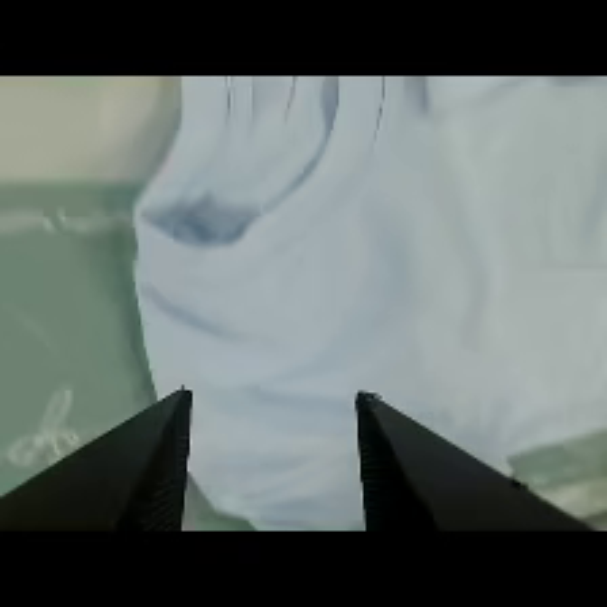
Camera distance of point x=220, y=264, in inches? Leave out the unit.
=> 12.4
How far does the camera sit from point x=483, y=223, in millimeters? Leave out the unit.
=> 374
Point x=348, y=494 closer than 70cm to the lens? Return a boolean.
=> True
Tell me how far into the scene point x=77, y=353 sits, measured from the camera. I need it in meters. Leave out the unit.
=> 0.300
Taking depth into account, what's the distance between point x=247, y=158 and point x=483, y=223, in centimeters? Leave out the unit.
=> 15.1
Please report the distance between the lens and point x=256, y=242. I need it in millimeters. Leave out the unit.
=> 318
